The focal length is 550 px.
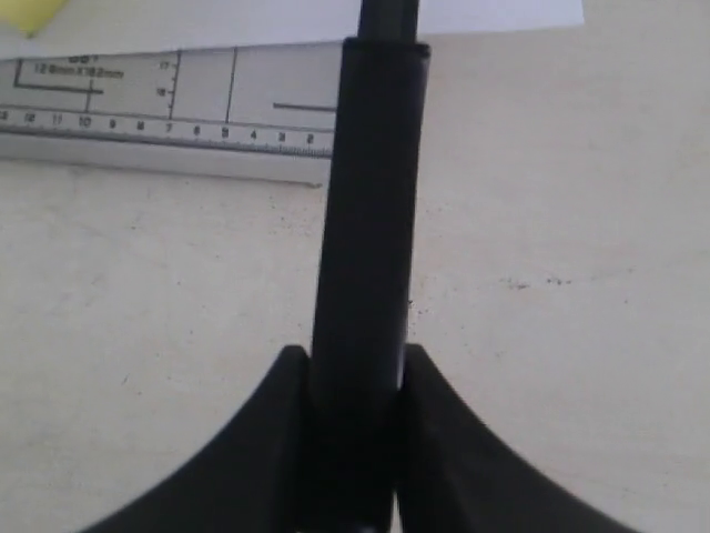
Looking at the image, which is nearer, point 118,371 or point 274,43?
point 274,43

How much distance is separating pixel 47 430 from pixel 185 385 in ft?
0.183

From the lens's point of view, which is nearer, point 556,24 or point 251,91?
point 251,91

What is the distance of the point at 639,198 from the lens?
21.9cm

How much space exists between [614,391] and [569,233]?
0.203 feet

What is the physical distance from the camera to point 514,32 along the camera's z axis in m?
0.231

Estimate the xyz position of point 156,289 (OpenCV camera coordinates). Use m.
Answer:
(-0.079, 0.019, 0.220)

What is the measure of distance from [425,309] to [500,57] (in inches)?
4.31

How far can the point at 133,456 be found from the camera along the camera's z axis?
211 millimetres

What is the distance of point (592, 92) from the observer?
22.6 cm

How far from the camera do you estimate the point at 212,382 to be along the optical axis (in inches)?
8.44

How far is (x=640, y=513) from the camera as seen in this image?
20.3 cm

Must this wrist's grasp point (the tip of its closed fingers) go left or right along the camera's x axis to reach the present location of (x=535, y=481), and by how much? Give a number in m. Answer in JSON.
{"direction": "right", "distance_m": 0.024}

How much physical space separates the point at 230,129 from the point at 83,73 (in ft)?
0.179

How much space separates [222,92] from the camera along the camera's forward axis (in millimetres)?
188

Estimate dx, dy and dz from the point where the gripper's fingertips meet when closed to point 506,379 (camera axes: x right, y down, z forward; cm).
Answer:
(6.0, 2.1, 9.1)

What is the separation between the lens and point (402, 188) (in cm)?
9.5

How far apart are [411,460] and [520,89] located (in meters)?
0.188

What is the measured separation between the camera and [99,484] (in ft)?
0.691

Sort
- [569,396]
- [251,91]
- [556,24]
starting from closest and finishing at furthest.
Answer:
1. [251,91]
2. [569,396]
3. [556,24]

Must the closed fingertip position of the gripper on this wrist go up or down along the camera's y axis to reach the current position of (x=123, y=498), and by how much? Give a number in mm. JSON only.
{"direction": "down", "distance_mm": 65}

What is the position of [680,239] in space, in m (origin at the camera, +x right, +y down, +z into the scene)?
(0.129, -0.001, 0.217)

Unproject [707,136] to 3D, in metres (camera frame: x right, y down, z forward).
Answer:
(0.142, -0.043, 0.222)

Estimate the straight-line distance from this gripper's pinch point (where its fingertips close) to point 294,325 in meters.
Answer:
0.099

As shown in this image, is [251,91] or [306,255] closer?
[251,91]

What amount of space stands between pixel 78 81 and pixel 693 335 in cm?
24.4

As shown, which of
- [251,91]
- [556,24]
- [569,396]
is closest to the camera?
[251,91]
